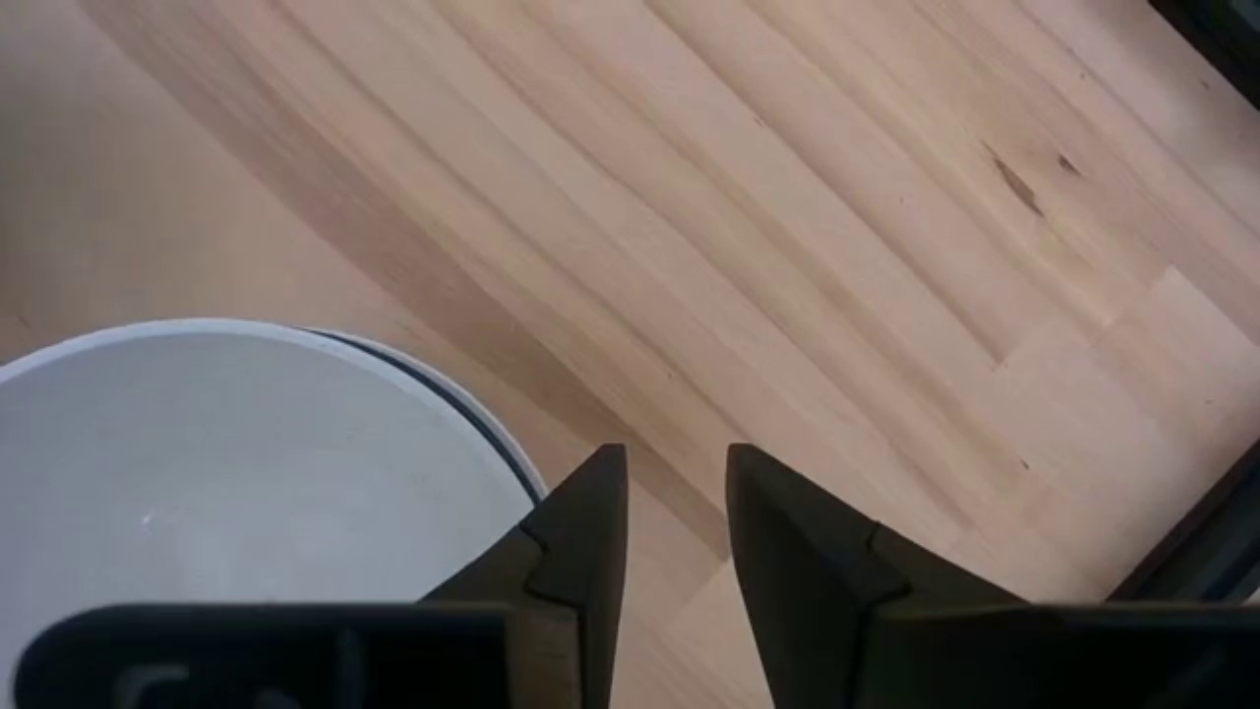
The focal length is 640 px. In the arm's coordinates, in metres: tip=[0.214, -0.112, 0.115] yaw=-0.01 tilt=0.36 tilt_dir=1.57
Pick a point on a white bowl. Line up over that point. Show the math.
White bowl: pixel (239, 463)
Spot straight below the gripper: (655, 410)
Gap right in the picture ≈ -0.101 m
Gap up in the picture ≈ -0.006 m
Picture right, in the arm's axes = (cos(yaw), sin(yaw)) = (cos(-0.01), sin(-0.01)) = (1.000, -0.010)
Picture up, in the arm's axes = (-sin(yaw), cos(yaw)) = (0.010, 1.000)
Move = gap right * picture right + gap up * picture up = -0.101 * (1.000, -0.010) + (-0.006) * (0.010, 1.000) = (-0.101, -0.005) m
Target = tip + move = (0.214, -0.112) + (-0.101, -0.005) = (0.113, -0.117) m
Distance to move = sqrt((-0.101)^2 + (-0.005)^2) = 0.101 m
Already lined up (within 0.02 m)? 0.101 >= 0.02, so no
